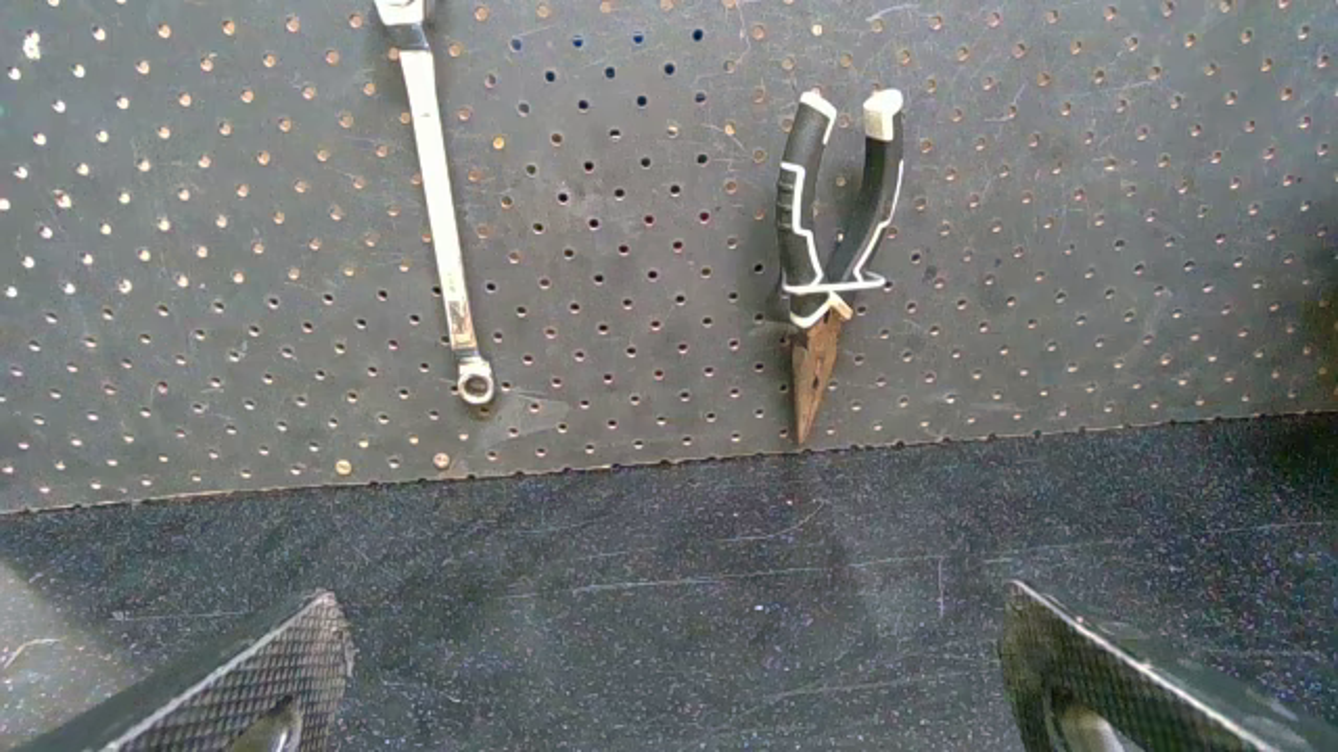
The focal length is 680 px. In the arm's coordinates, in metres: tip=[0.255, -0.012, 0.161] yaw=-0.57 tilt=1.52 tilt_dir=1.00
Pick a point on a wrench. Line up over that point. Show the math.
Wrench: pixel (437, 189)
Spot straight below the gripper: below the picture
Gap right in the picture ≈ -0.112 m
Gap up in the picture ≈ 0.236 m
Picture right, in the arm's axes = (cos(yaw), sin(yaw)) = (cos(-0.57), sin(-0.57)) = (0.842, -0.540)
Picture up, in the arm's axes = (-sin(yaw), cos(yaw)) = (0.540, 0.842)
Move = gap right * picture right + gap up * picture up = -0.112 * (0.842, -0.540) + 0.236 * (0.540, 0.842) = (0.033, 0.259) m
Target = tip + move = (0.255, -0.012) + (0.033, 0.259) = (0.288, 0.247) m
Length of the move = sqrt(0.033^2 + 0.259^2) = 0.261 m
Lined up to begin with (within 0.02 m)? 0.261 >= 0.02, so no
